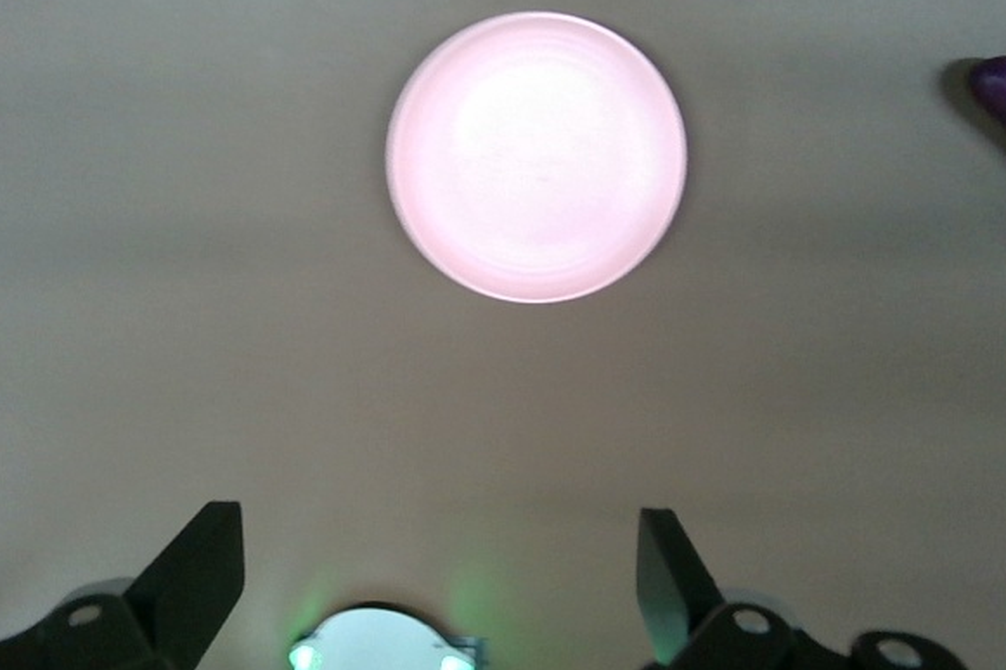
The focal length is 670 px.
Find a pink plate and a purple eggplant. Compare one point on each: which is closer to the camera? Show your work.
Pink plate: at (537, 151), depth ~ 46.7 cm
Purple eggplant: at (999, 82), depth ~ 39.9 cm
Compare the depths: 39.9 < 46.7
Closer: purple eggplant
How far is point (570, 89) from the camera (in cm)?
44.8
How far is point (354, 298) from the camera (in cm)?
53.5
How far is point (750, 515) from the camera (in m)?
0.586
